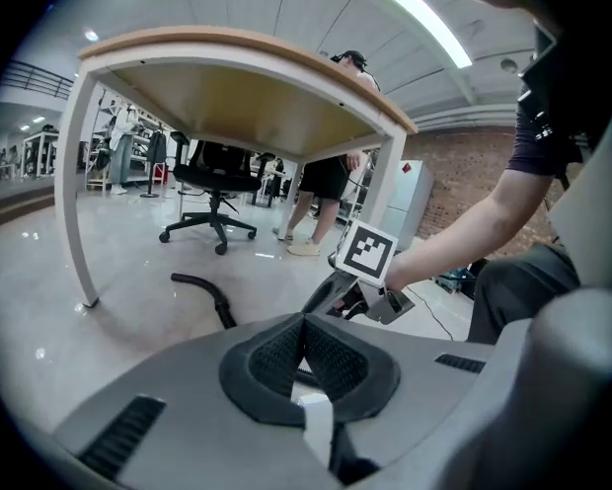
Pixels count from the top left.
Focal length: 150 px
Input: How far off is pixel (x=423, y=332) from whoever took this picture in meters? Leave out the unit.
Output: 0.575
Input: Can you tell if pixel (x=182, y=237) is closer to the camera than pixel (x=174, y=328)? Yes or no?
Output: no
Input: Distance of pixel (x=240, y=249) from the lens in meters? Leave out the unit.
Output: 0.950
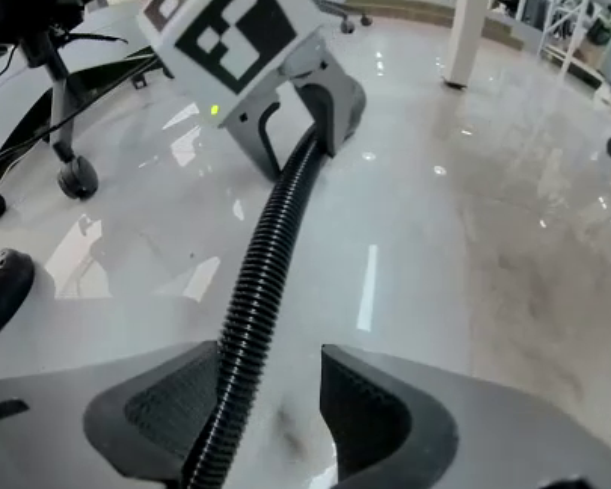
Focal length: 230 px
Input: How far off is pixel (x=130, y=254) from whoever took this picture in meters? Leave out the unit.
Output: 0.212
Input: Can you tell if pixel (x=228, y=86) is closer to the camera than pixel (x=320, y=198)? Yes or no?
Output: yes
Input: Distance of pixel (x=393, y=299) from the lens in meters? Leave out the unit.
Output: 0.188
